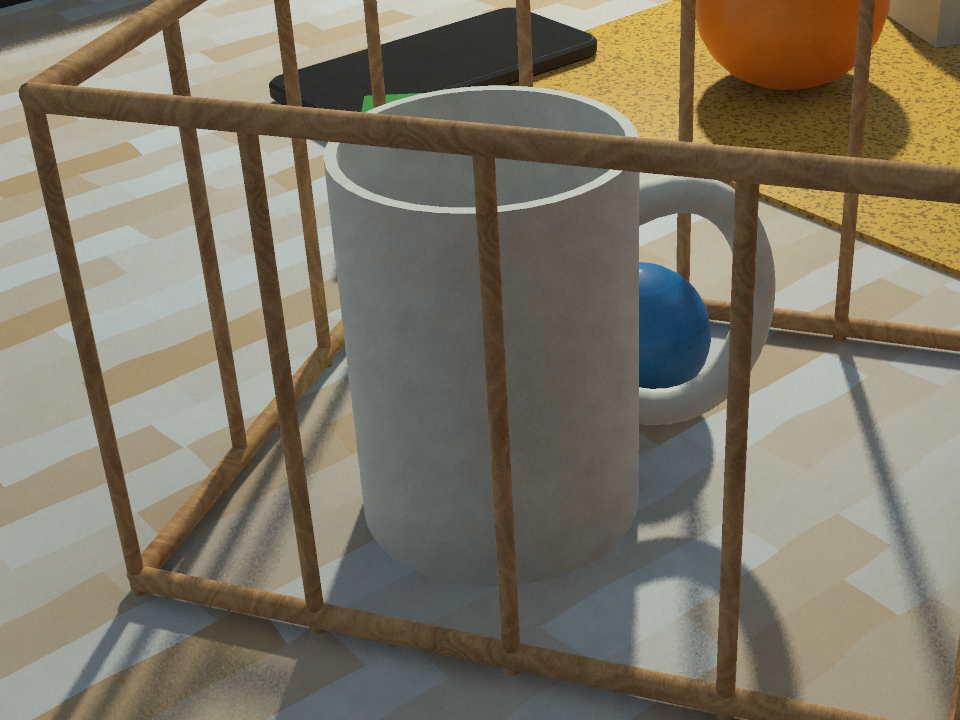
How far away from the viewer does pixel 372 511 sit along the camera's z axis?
15.86 inches

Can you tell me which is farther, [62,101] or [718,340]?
[718,340]

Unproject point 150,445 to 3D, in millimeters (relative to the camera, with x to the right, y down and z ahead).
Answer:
(-99, 26, 453)

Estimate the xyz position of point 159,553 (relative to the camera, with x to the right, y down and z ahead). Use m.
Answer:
(-0.084, 0.051, 0.398)

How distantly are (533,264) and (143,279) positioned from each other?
242 mm

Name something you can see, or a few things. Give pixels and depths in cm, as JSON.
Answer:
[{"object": "mug", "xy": [547, 336], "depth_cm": 35.4}]

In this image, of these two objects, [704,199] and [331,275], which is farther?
[331,275]

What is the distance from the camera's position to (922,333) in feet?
1.548

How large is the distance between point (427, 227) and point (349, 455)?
0.403 ft

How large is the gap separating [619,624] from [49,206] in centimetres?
16.8

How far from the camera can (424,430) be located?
36.9 cm

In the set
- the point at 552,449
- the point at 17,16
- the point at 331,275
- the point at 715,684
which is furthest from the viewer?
the point at 17,16

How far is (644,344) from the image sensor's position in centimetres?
43.1

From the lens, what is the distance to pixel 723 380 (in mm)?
404

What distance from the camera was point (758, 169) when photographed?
272mm

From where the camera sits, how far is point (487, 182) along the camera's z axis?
29.4 centimetres

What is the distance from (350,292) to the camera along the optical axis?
36.7cm

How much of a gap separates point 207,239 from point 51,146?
7.6cm
